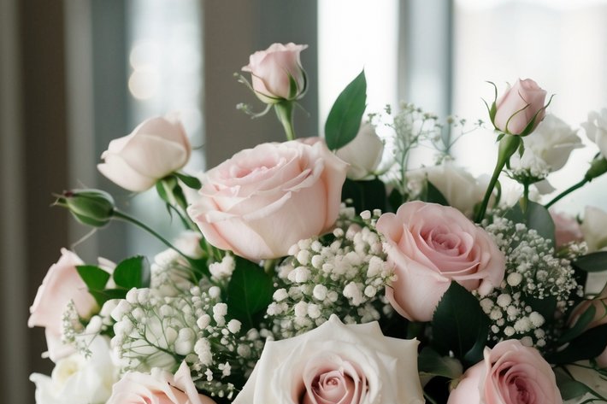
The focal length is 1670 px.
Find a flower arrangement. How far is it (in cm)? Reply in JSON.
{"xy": [361, 324], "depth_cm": 90.4}
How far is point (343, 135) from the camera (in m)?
0.972
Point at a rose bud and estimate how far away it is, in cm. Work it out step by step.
Pixel: (146, 154)
Edges: (105, 177), (185, 133)
Apparent span = √((185 − 105)² + (177 − 133)²) = 91 px
True span ≈ 5.3 cm
Depth = focal length × true span ÷ apparent span = 1670 × 5.3 ÷ 91 = 97.3 cm
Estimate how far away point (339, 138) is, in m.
0.972
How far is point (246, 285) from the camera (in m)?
0.925
